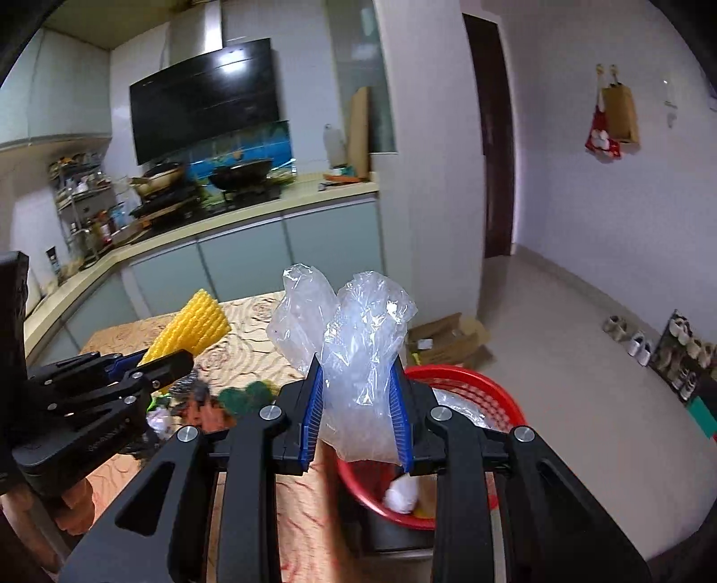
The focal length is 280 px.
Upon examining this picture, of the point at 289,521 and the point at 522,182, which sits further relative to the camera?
the point at 522,182

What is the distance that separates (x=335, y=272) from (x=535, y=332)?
1092mm

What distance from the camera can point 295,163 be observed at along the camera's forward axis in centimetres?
139.9

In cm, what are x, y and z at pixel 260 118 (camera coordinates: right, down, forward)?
(-49.2, -90.6, 115.0)

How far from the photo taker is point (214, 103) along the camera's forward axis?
102.8 cm

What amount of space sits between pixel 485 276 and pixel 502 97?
1.407m

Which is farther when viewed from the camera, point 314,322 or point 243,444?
point 314,322

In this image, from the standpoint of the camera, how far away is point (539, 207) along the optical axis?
5.566 ft

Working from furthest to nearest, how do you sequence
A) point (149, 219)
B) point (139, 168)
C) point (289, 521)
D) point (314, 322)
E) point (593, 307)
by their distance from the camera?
point (593, 307)
point (139, 168)
point (149, 219)
point (289, 521)
point (314, 322)

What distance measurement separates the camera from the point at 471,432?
67mm

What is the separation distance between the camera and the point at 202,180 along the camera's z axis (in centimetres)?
129.5

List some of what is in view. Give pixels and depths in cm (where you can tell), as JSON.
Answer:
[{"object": "red mesh basket", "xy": [489, 390]}, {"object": "flattened cardboard box", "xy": [448, 340], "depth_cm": 102.7}, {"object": "kitchen counter", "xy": [251, 215], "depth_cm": 96.5}, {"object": "yellow net", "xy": [197, 327]}, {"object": "crumpled clear plastic bag", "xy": [354, 340]}]

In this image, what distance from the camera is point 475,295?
1.070m

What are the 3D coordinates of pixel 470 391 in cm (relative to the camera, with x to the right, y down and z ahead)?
(14.5, 12.2, 31.6)

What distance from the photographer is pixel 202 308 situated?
0.566ft

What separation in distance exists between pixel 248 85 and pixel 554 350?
205.6cm

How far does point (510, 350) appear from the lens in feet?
3.894

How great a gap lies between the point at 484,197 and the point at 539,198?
1.275 meters
